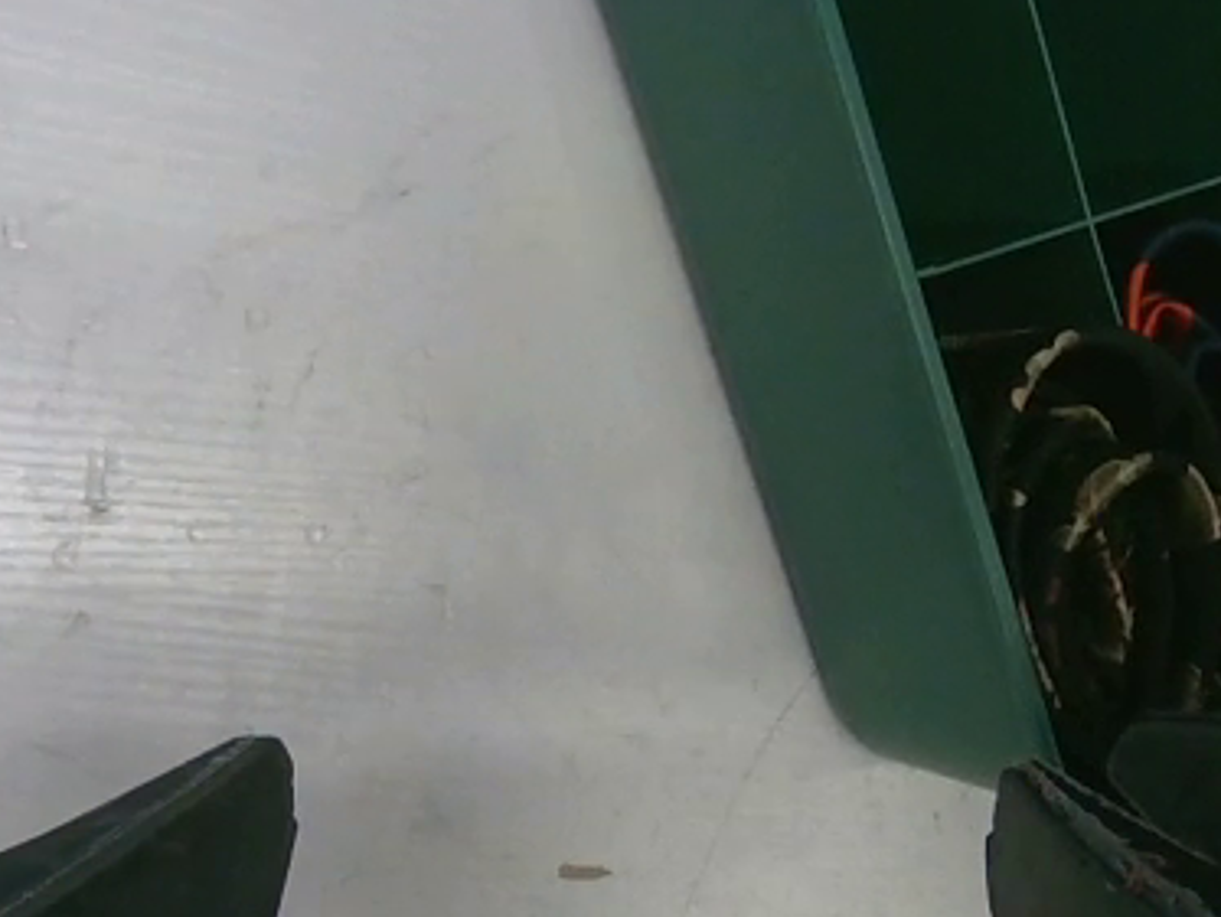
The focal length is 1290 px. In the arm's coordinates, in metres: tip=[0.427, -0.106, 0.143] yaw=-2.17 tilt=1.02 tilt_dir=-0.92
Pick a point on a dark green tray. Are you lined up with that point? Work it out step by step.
Dark green tray: pixel (1095, 27)
Where the gripper would land if it went straight down: (375, 744)
Gap right in the image ≈ 0.139 m
Gap up in the image ≈ 0.159 m
Image right, in the arm's axes = (cos(yaw), sin(yaw)) = (cos(-2.17), sin(-2.17)) = (-0.564, -0.826)
Image up, in the arm's axes = (-sin(yaw), cos(yaw)) = (0.826, -0.564)
Move = gap right · image right + gap up · image up = 0.139 · (-0.564, -0.826) + 0.159 · (0.826, -0.564) = (0.053, -0.204) m
Target = tip + move = (0.427, -0.106) + (0.053, -0.204) = (0.480, -0.310) m
Length of the move = √(0.053² + (-0.204)²) = 0.211 m
Lined up (within 0.02 m)? 0.211 ≥ 0.02, so no
